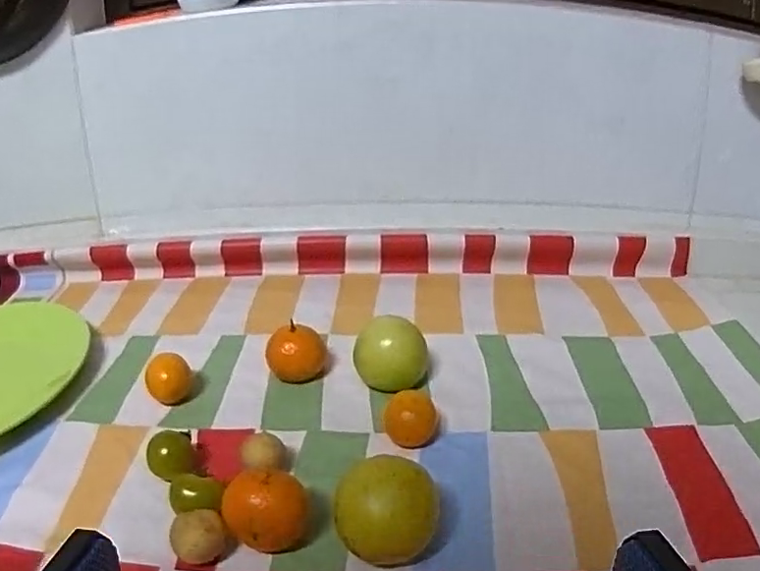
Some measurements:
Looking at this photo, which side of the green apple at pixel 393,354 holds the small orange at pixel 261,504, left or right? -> left
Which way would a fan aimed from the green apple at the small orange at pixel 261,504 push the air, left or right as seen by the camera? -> left
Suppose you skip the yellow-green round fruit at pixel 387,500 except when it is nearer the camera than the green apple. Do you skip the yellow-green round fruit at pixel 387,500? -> no
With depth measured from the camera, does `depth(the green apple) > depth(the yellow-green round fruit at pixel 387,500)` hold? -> yes
